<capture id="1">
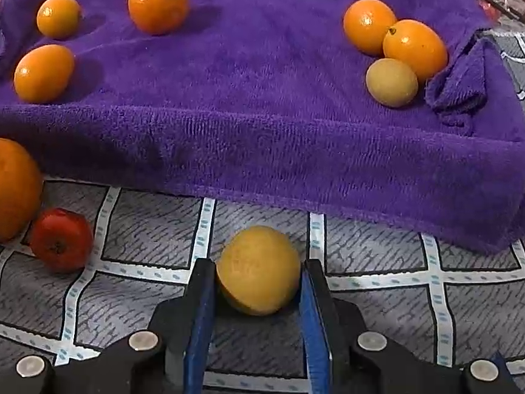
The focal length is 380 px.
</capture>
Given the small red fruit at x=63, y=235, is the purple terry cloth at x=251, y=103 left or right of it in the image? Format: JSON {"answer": "right"}
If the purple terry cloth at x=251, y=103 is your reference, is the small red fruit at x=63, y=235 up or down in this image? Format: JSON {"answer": "down"}
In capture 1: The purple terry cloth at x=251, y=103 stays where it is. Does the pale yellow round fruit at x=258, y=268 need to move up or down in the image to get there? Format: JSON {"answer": "up"}
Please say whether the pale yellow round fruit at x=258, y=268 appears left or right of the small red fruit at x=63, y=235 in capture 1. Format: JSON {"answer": "right"}
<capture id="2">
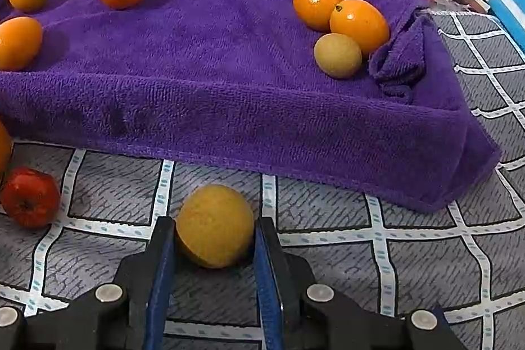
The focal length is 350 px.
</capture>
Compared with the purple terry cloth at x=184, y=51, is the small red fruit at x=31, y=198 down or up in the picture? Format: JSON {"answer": "down"}
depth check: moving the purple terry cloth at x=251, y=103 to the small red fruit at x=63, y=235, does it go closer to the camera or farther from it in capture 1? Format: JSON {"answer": "closer"}
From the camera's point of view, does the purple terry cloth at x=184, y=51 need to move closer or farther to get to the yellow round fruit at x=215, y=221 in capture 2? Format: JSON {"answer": "closer"}
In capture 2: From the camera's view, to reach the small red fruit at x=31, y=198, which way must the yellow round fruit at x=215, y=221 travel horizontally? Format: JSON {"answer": "left"}
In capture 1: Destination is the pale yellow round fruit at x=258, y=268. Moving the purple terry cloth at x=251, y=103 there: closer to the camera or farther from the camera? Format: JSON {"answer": "closer"}
